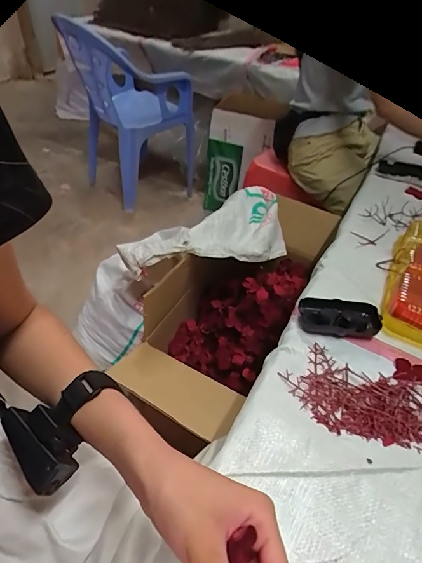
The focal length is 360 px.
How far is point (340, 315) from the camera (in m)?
0.51
